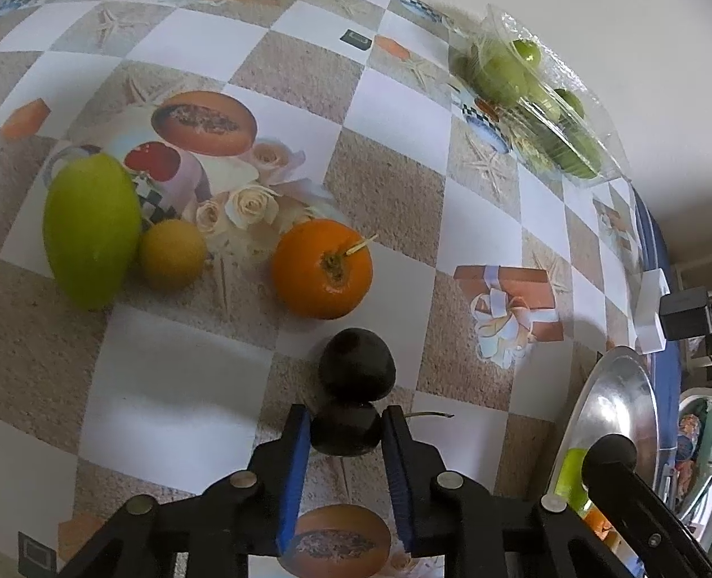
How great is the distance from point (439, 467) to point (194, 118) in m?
0.172

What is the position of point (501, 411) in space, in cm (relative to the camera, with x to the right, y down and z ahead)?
(8.1, 6.5, 17.0)

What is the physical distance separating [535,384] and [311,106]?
206 mm

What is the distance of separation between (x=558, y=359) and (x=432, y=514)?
0.182m

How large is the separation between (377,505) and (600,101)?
444 millimetres

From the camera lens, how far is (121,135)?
12.0 centimetres

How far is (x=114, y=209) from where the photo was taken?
0.284 feet

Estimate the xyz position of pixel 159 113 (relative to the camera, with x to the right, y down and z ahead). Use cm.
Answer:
(-9.1, -8.6, 13.0)

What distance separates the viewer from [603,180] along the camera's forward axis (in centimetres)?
25.7

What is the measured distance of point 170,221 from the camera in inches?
4.18

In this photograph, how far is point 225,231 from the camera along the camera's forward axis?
131 mm

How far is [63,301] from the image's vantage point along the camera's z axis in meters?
0.097

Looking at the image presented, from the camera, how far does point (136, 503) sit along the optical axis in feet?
0.185

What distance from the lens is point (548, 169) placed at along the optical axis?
26.0 cm

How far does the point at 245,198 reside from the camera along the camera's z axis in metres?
0.139

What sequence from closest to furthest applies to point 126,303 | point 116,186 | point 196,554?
point 196,554 → point 116,186 → point 126,303

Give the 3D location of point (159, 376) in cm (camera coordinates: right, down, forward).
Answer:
(-7.1, 3.0, 10.8)

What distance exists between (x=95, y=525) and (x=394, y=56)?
1.033ft

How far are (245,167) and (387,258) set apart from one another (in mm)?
77

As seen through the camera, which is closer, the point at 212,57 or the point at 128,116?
the point at 128,116

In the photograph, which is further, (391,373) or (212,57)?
(212,57)

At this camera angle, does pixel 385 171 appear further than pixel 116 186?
Yes

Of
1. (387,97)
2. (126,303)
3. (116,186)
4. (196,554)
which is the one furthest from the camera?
(387,97)
